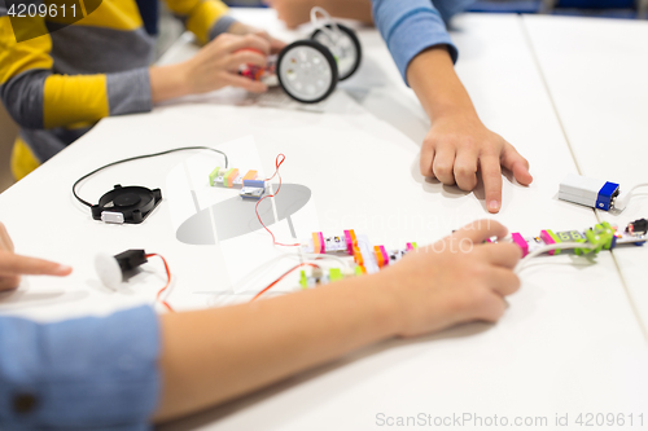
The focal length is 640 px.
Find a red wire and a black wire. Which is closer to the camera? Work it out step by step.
Red wire: at (272, 196), depth ≈ 40.1 cm
Black wire: at (138, 159), depth ≈ 44.3 cm
Depths: 40.1 < 44.3
Closer to the camera: red wire
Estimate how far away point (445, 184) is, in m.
0.41
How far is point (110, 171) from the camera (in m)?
0.43
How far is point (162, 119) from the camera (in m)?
0.50
